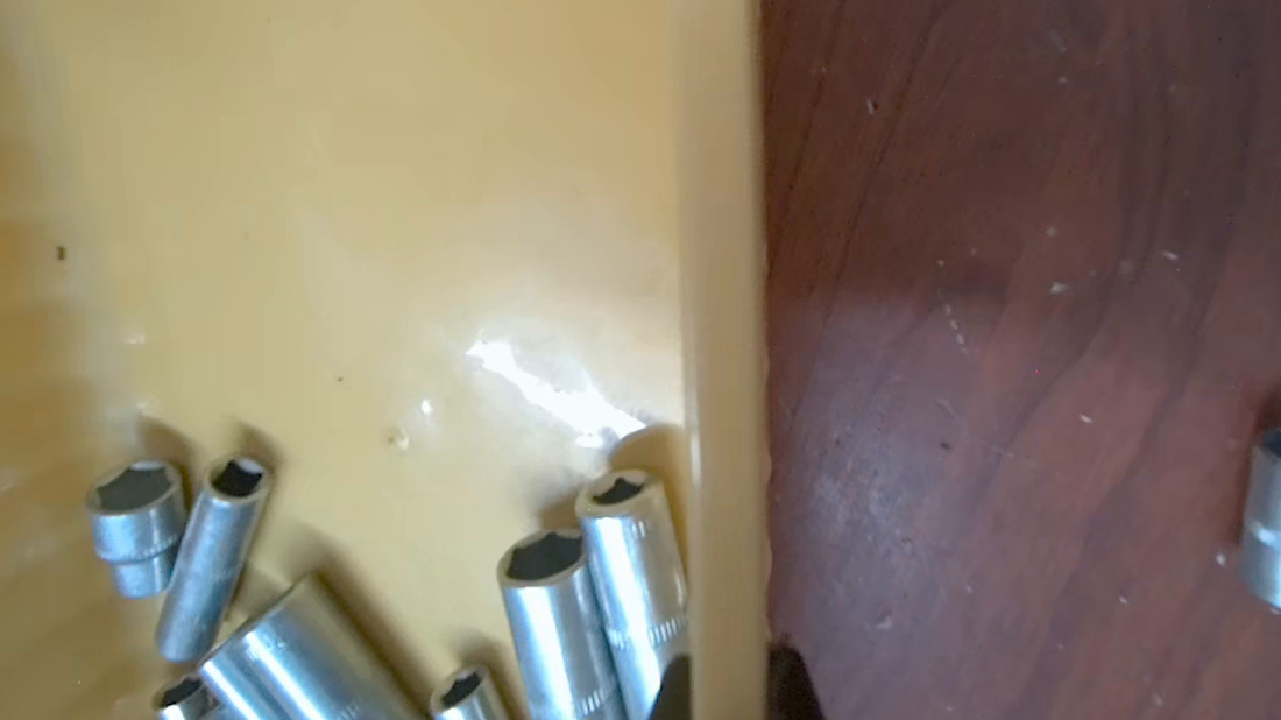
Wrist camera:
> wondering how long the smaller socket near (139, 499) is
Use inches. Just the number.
1.1
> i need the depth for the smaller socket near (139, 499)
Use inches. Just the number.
6.7
